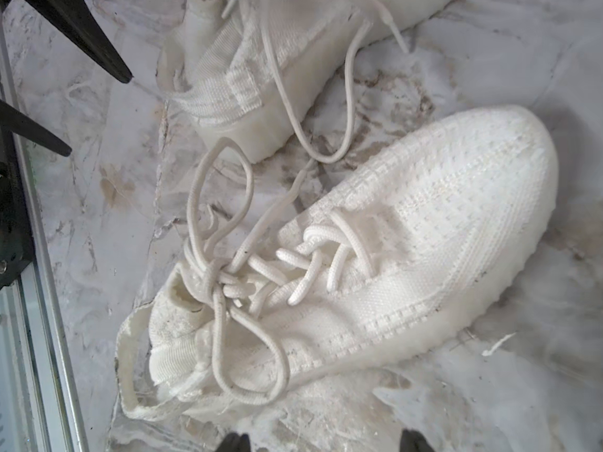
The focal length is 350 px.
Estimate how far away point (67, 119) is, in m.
0.366
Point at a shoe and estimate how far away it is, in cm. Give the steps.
Position in the image: (400, 255)
Endpoints: (165, 285), (538, 240)
Span in pixels = √((538 - 165)² + (285 - 240)²) = 376 px
True span ≈ 17.1 cm
Distance from the camera = focal length · true span / span in pixels = 350 · 17.1 / 376 = 15.9 cm
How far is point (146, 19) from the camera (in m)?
0.327
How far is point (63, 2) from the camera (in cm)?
15.2
